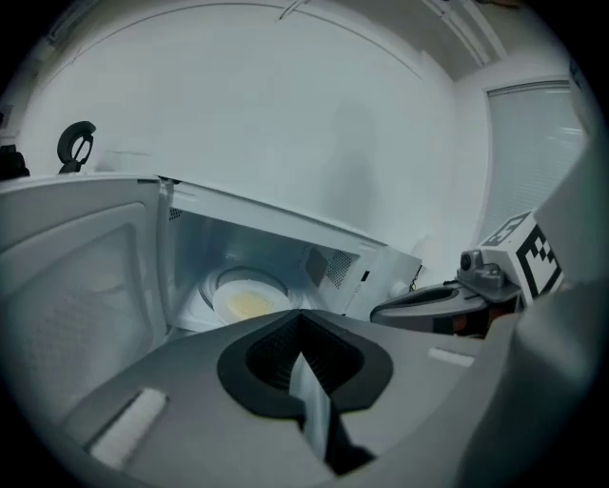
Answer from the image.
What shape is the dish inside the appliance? Round
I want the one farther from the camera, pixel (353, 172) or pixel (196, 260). pixel (353, 172)
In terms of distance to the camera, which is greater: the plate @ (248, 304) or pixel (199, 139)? pixel (199, 139)
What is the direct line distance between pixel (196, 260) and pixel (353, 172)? around 62.9 cm
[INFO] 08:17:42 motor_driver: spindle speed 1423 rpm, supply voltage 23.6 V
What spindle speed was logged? The logged spindle speed was 1423 rpm.
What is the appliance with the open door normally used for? Heating
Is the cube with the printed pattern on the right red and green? No, it's black and white.
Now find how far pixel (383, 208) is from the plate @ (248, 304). around 67.5 cm
